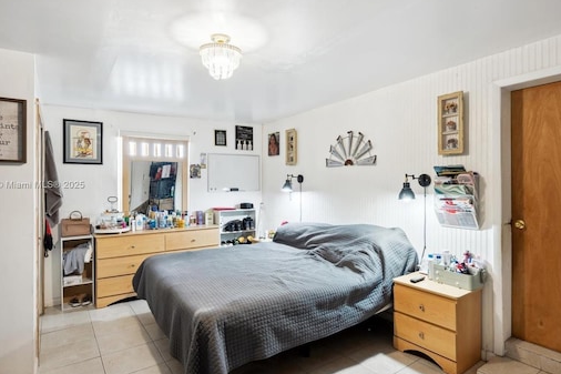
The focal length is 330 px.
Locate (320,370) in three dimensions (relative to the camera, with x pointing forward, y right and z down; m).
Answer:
(2.49, 0.31, 1.38)

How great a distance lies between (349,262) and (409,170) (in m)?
1.06

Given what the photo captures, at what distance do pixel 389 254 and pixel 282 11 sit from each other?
2096 millimetres

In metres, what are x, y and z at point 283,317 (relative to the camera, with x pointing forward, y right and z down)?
(2.17, 0.02, 0.86)

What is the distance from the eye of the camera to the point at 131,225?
4.29 meters

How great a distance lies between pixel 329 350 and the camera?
9.18 feet

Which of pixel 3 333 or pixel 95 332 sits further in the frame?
pixel 95 332

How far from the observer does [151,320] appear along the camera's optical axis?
3.53 m

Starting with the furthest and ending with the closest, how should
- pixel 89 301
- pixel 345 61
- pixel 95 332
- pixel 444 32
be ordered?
pixel 89 301 > pixel 95 332 > pixel 345 61 > pixel 444 32

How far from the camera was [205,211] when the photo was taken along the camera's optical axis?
4988mm

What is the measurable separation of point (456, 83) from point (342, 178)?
5.22 feet

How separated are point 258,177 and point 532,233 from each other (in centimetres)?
381

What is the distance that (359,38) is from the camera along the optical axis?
220 cm

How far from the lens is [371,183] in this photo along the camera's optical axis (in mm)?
3496

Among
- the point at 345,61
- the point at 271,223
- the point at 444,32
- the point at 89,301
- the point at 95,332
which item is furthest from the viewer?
the point at 271,223

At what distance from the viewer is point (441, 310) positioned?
239cm

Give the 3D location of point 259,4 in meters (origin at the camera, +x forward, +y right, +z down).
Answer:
(1.79, -0.11, -0.98)

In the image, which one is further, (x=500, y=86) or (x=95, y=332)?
(x=95, y=332)

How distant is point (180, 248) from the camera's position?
4402mm

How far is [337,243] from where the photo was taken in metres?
3.21

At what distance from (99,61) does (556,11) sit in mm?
3118

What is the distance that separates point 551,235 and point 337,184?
211 centimetres

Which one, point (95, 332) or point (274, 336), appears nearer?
point (274, 336)
